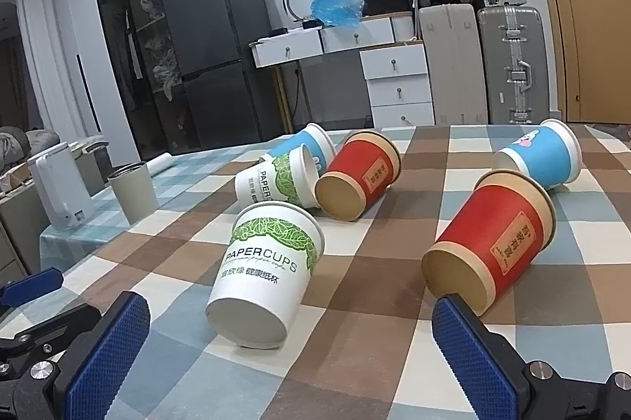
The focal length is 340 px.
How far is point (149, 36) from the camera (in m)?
2.86
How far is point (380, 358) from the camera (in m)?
0.19
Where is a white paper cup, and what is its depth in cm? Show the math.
Pixel: (276, 245)
Endpoints: (234, 342), (292, 205)
Apparent span = √((292 - 234)² + (342 - 205)²) = 149 px
True span ≈ 10.5 cm
Depth = focal length × true span / apparent span = 340 × 10.5 / 149 = 24.0 cm
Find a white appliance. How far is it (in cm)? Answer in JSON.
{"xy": [68, 205], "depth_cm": 84.5}
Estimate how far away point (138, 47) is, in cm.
298.2
